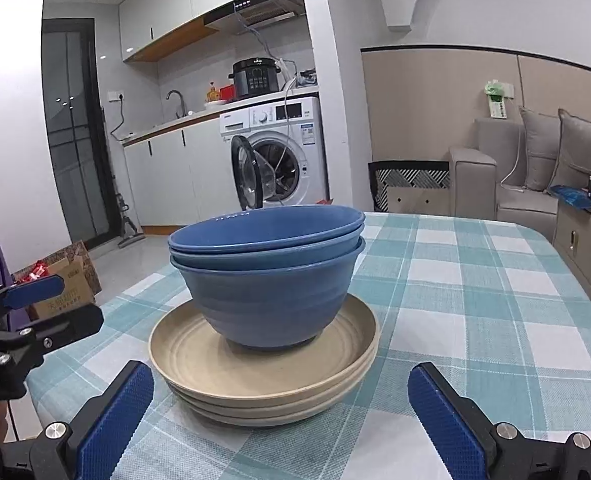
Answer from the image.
Query: Which is closer to the camera if you compare the surface at (x=408, y=41) and the surface at (x=212, y=206)? Answer in JSON.
Result: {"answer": "surface at (x=408, y=41)"}
Query: Which is closer to the camera if you compare the surface at (x=340, y=73) and the surface at (x=472, y=356)? Answer in JSON.
Result: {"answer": "surface at (x=472, y=356)"}
Query: Which is closer to the camera if you compare the surface at (x=295, y=79) and the surface at (x=35, y=352)? Answer in JSON.
Result: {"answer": "surface at (x=35, y=352)"}
Query: How far into the scene is the surface at (x=109, y=78), counting from the camera, in meters? Answer in JSON.
Result: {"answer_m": 2.10}
Query: How far would I have to move to get from the surface at (x=109, y=78) to the surface at (x=295, y=79) in a straight line, in meters? Answer in JSON.
Result: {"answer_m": 1.76}
